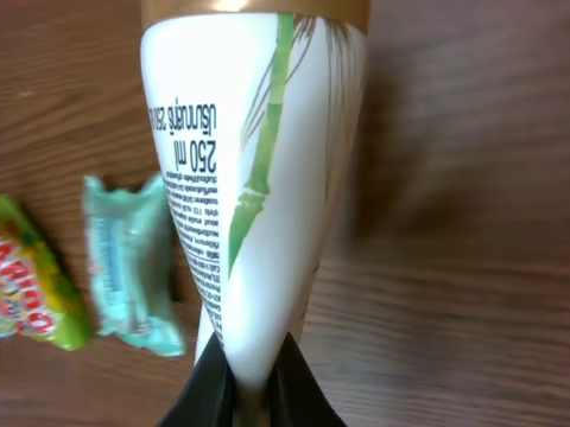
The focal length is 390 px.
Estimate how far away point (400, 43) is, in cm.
19.7
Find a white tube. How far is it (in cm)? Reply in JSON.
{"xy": [253, 75], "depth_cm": 6.4}
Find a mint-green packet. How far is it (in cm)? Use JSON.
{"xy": [127, 217], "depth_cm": 23.9}
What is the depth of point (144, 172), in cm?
27.7
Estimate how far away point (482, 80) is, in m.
0.186
